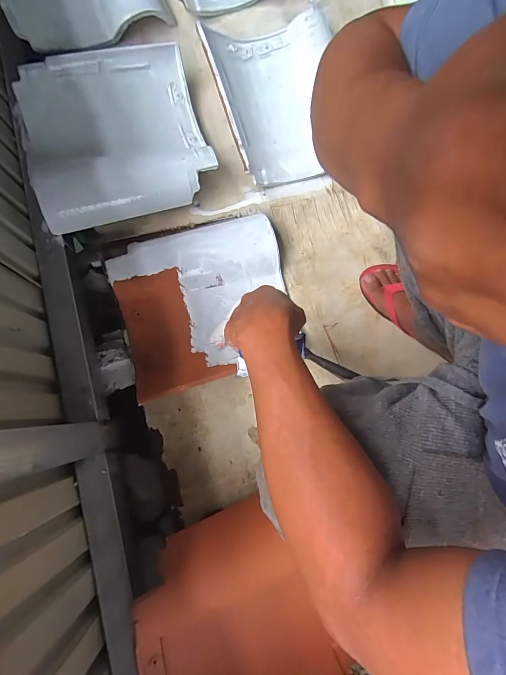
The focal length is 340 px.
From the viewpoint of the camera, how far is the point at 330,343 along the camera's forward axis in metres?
0.679

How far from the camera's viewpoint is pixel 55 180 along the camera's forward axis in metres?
0.617

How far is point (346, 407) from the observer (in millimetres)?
349

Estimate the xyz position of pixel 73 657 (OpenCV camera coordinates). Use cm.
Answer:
(-22.3, 40.0, 43.1)

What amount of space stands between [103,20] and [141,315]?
64.6 cm

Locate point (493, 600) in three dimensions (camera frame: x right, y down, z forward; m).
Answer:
(0.117, 0.128, 0.165)

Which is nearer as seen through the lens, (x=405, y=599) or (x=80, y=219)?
(x=405, y=599)

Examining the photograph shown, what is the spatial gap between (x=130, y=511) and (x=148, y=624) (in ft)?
0.575

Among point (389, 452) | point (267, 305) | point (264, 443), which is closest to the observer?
point (264, 443)

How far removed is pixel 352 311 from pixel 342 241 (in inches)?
6.48

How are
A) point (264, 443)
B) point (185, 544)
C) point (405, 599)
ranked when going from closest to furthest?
point (405, 599)
point (264, 443)
point (185, 544)

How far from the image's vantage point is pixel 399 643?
19.4 centimetres

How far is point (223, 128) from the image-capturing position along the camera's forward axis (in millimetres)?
735

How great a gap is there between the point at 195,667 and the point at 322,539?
16.12 inches

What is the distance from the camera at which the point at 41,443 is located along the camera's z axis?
1.276 feet

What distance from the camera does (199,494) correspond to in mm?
586

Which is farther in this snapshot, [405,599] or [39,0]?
[39,0]

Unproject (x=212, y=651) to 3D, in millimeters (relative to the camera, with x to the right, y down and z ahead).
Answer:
(-57, 441, 482)

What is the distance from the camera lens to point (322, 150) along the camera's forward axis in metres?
0.249

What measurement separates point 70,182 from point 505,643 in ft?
2.515

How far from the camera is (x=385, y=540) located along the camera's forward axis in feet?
0.769

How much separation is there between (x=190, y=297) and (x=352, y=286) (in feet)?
1.117

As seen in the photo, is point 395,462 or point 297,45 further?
point 297,45
